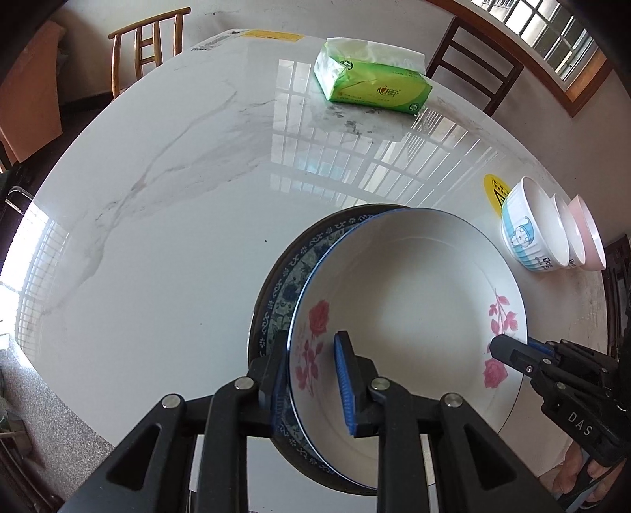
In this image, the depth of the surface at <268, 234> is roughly 17.3cm.
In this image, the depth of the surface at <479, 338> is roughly 14.5cm.
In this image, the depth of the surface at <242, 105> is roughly 21.8cm.
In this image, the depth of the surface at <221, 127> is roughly 20.2cm.
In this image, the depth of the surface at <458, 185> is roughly 23.3cm.
